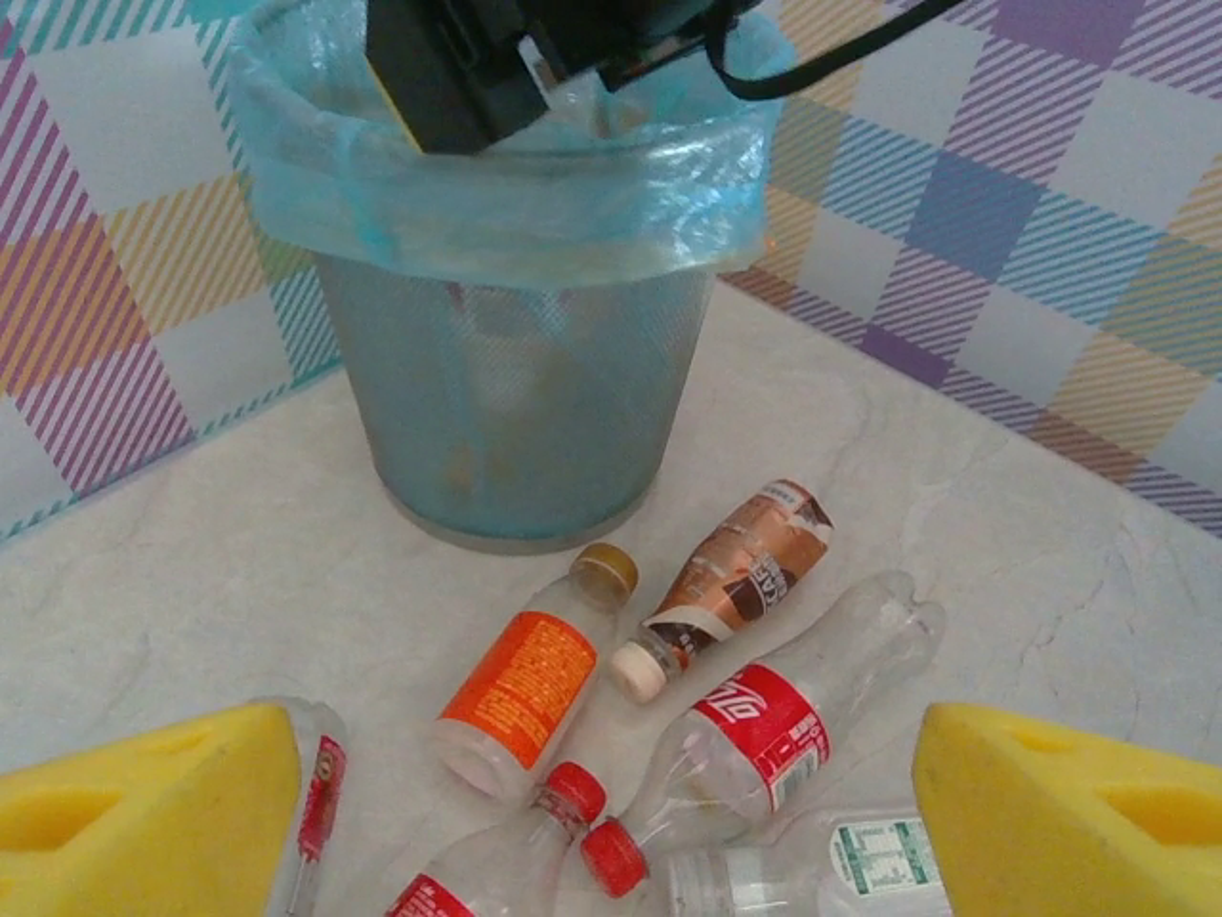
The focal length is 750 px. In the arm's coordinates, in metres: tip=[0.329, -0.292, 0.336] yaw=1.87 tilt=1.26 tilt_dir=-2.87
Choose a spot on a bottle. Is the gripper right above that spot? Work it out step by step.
Bottle: pixel (753, 744)
Where the gripper would land: below the image
Offset right in the image ≈ 0.094 m
Offset up in the image ≈ 0.122 m
Image right, in the arm's axes = (cos(yaw), sin(yaw)) = (cos(1.87), sin(1.87)) = (-0.295, 0.956)
Image up, in the arm's axes = (-sin(yaw), cos(yaw)) = (-0.956, -0.295)
Move = offset right × image right + offset up × image up = 0.094 × (-0.295, 0.956) + 0.122 × (-0.956, -0.295) = (-0.144, 0.054) m
New position = tip + move = (0.329, -0.292) + (-0.144, 0.054) = (0.185, -0.238) m
Length of the move = √((-0.144)² + 0.054²) = 0.154 m
Lined up (within 0.02 m)? 0.154 ≥ 0.02, so no
